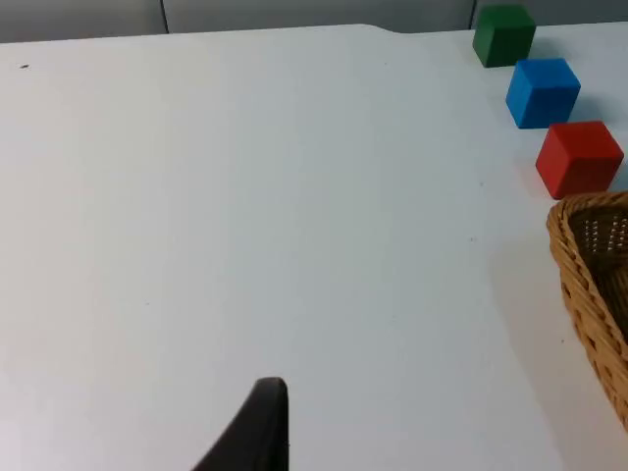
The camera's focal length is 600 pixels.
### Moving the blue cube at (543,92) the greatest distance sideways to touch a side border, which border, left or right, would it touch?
left

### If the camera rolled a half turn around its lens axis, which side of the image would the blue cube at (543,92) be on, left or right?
left

